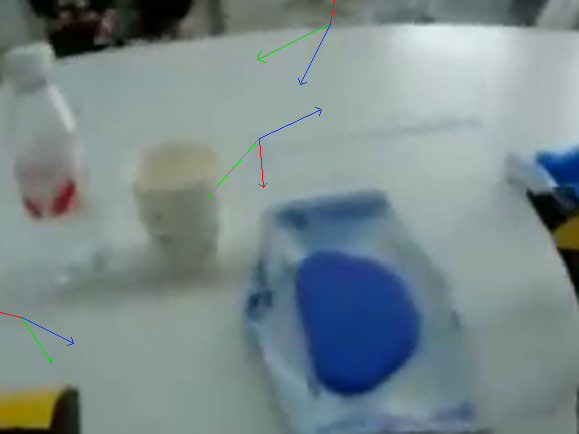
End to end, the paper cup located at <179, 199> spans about 9 cm.
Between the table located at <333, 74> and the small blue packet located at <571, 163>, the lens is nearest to the small blue packet.
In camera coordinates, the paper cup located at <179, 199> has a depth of 30 cm.
